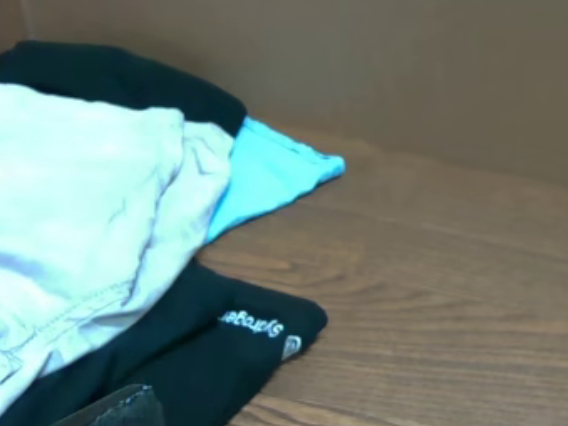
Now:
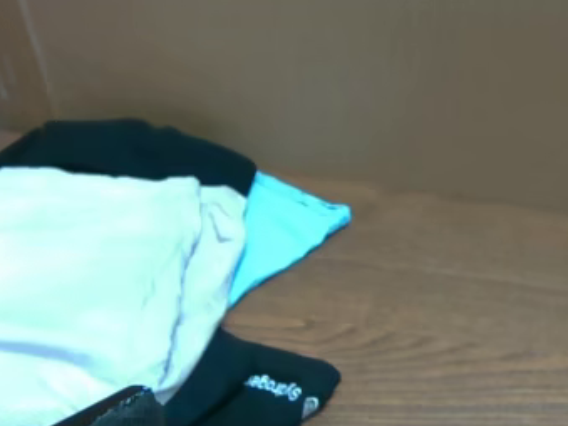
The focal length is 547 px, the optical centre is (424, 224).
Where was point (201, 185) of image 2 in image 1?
[186, 119]
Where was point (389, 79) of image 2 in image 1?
[396, 27]
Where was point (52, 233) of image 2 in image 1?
[15, 148]
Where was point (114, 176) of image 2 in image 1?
[90, 101]
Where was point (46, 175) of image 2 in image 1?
[14, 92]
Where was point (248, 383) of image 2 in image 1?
[223, 318]
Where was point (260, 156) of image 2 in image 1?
[250, 101]
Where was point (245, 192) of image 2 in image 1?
[233, 132]
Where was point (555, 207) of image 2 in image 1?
[558, 180]
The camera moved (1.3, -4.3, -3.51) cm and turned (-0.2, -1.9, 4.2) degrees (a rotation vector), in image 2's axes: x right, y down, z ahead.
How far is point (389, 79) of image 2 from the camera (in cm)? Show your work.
Same point in image 1: (396, 27)
Lens distortion: small
Without the rotation = (396, 27) rotated by (0.2, 1.9, -4.2) degrees = (400, 27)
Parallax in y = 27 - 79 = -52 px
Pixels from centre = 27 - 224 = -197 px
Depth = (focal length × move down - pixels from centre × move ahead) / parallax = (547 × (-4.3) - (-197) × (-3.51)) / (-52) = (-2352.1 - 691.47) / (-52) = -3043.57 / (-52) = 58.5 cm
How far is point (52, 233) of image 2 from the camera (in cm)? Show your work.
Same point in image 1: (15, 148)
Lens distortion: too large to triangulate
Estimated depth ≈ 43.8 cm
